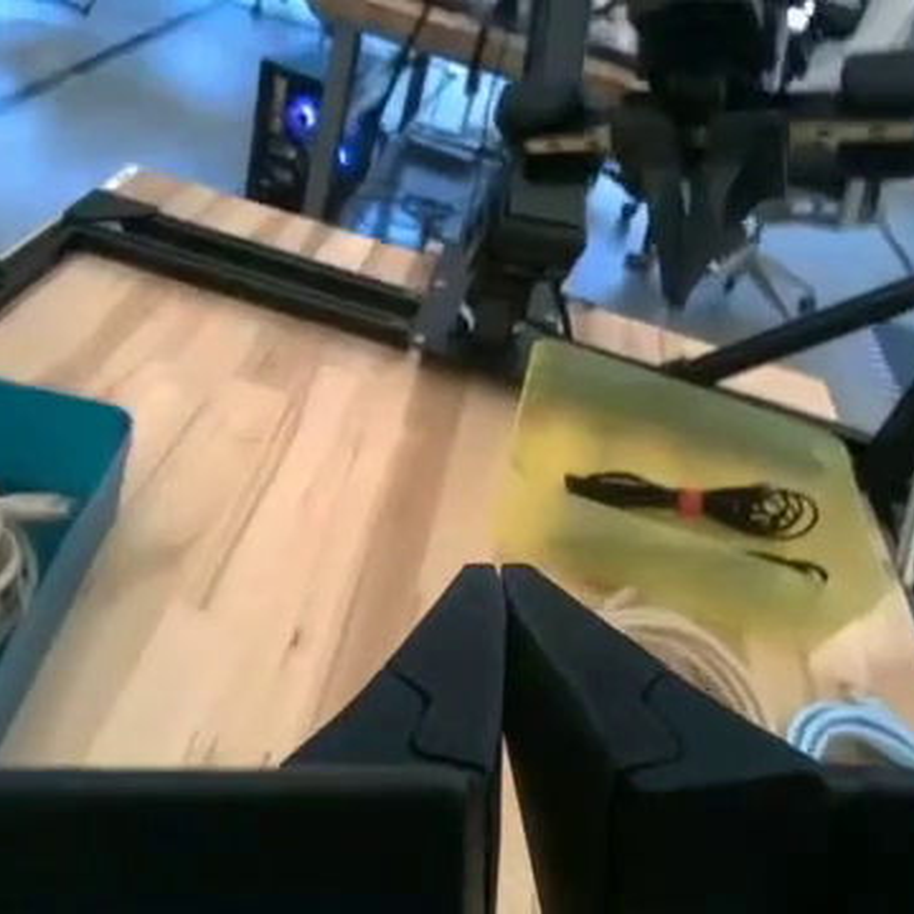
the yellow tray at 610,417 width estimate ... 27.1 centimeters
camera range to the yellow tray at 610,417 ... 68.1 centimeters
